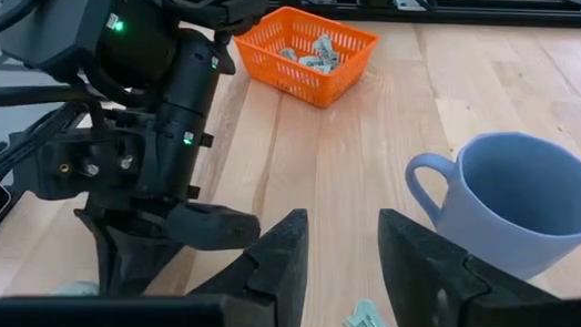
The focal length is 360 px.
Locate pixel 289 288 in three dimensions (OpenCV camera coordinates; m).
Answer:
(0.000, 0.024, 0.070)

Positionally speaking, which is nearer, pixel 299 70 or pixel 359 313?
pixel 359 313

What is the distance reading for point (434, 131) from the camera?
39.4cm

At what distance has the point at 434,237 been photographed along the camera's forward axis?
82 millimetres

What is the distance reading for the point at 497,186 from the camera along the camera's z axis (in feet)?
0.852

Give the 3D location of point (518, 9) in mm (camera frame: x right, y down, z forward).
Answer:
(374, -253, 567)

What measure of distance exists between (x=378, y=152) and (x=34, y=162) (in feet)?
0.950

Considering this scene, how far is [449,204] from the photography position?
240 millimetres

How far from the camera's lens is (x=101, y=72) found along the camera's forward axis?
0.187 m

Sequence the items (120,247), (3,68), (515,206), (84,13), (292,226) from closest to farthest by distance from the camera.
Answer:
(292,226) < (84,13) < (120,247) < (515,206) < (3,68)

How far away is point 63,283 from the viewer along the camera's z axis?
284 millimetres

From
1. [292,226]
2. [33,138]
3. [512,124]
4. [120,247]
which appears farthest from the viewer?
[512,124]

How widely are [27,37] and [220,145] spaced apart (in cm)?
22.0

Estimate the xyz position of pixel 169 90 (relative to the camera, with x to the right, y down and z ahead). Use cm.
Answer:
(-7.1, -4.3, 21.5)

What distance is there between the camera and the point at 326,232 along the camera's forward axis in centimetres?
30.8

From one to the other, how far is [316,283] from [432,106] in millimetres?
265

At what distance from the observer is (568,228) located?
0.221 metres

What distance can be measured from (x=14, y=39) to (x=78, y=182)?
0.251 ft

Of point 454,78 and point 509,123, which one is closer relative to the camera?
point 509,123

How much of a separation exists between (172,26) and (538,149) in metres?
0.254

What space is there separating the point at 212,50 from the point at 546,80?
0.449m

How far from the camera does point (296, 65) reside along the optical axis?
1.305ft

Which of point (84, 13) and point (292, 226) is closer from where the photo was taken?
point (292, 226)
